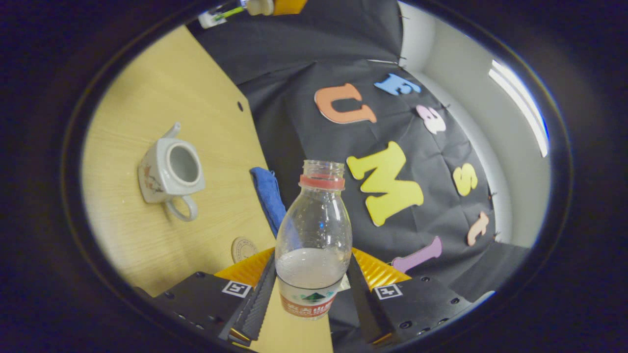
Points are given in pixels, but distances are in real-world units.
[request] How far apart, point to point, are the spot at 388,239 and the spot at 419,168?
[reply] 16.6in.
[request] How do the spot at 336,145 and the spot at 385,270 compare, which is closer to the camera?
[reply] The spot at 385,270.
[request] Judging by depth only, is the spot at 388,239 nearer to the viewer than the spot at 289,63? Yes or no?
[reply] Yes.
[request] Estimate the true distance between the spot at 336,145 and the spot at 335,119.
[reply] 6.8in.
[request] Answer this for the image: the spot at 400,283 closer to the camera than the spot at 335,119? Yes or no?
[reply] Yes.
